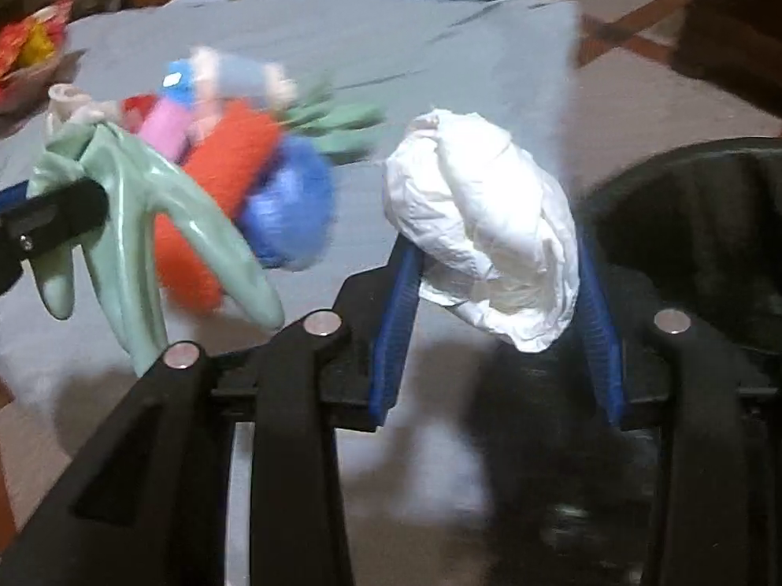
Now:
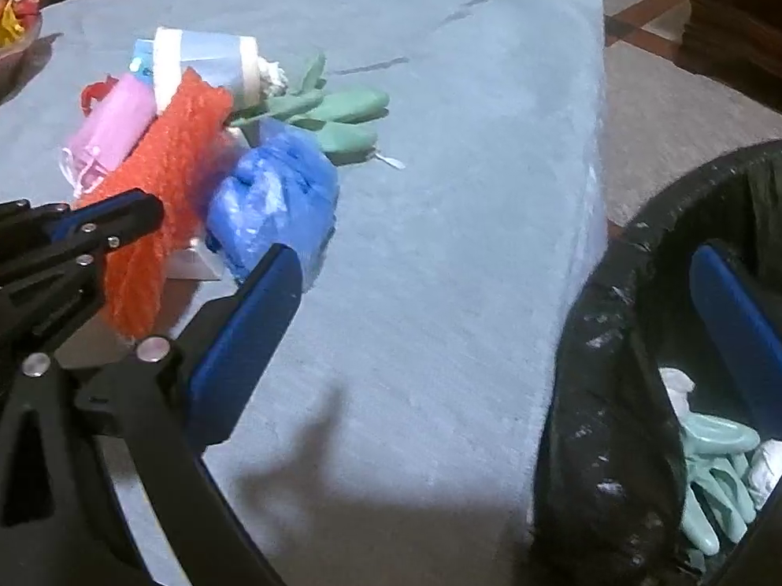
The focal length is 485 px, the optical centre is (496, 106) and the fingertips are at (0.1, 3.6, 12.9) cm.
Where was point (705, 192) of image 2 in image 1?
[639, 187]
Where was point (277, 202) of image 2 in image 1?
[293, 196]
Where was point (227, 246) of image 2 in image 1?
[255, 231]
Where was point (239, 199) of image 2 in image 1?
[266, 193]
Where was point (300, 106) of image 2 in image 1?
[309, 116]
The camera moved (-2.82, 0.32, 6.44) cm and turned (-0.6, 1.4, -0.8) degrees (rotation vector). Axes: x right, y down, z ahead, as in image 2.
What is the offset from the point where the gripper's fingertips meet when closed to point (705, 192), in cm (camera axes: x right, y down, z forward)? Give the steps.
In image 1: (639, 187)
Lens distortion: too large to triangulate
Depth: about 24.1 cm
Right of the camera: about 11.3 cm
Down from the camera: about 4.6 cm
Offset = (right, down, depth) - fingertips = (11.3, 4.6, 24.1) - (0.1, 3.6, 12.9) = (11.2, 1.0, 11.2) cm
Between the fingers? no
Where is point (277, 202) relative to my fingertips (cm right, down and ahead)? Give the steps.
In image 1: (293, 196)
Lens distortion: too large to triangulate
Depth: about 22.1 cm
Right of the camera: about -10.9 cm
Down from the camera: about 4.8 cm
Offset = (right, down, depth) - fingertips = (-10.9, 4.8, 22.1) - (0.1, 3.6, 12.9) = (-11.0, 1.2, 9.2) cm
Between the fingers? no
